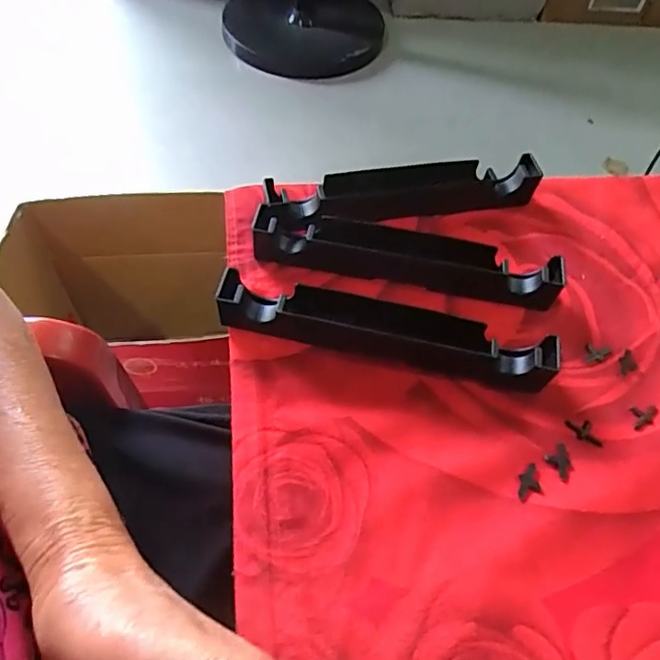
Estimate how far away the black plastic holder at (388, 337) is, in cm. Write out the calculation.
Endpoints: (216, 296), (558, 368)
True size ~ 20.6 cm
Size in the image = sqrt((558 - 216)**2 + (368 - 296)**2) = 349 px
Focal length ~ 570 px
Distance from the camera = focal length * true size / size in the image = 570 * 20.6 / 349 = 33.6 cm
